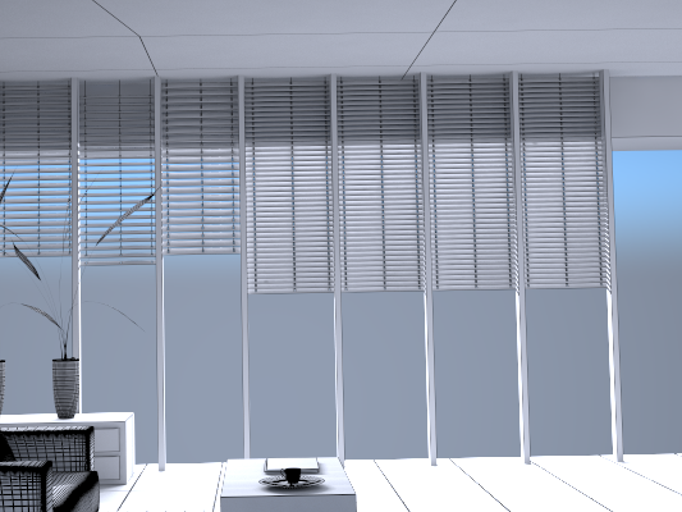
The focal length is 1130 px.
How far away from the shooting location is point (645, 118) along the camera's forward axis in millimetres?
9331

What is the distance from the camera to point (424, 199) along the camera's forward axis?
8840 mm

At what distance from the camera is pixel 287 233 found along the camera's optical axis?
350 inches

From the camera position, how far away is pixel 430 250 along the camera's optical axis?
29.0 ft

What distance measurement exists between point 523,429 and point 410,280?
143 cm

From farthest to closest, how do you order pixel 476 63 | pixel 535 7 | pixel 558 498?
pixel 476 63 → pixel 558 498 → pixel 535 7

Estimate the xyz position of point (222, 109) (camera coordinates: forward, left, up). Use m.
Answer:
(8.87, 0.94, 1.16)

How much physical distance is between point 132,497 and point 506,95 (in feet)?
13.9

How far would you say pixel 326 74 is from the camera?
29.1ft

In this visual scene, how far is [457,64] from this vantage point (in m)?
8.61

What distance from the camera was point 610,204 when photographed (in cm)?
895

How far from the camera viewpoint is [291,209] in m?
8.89

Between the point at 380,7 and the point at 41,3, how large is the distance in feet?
6.59

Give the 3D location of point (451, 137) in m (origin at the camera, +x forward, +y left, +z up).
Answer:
(9.00, -0.87, 0.94)

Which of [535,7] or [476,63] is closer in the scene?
[535,7]

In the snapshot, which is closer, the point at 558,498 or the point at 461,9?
the point at 461,9

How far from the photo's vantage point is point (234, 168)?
8863mm

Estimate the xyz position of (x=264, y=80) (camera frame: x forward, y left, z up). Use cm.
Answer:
(901, 62, 142)

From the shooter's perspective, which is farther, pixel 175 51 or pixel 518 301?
pixel 518 301

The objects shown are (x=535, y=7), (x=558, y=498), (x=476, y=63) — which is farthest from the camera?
(x=476, y=63)

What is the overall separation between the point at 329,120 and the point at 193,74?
114 cm

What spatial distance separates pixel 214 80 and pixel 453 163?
2.02m

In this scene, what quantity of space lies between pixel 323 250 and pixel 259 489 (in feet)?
11.6
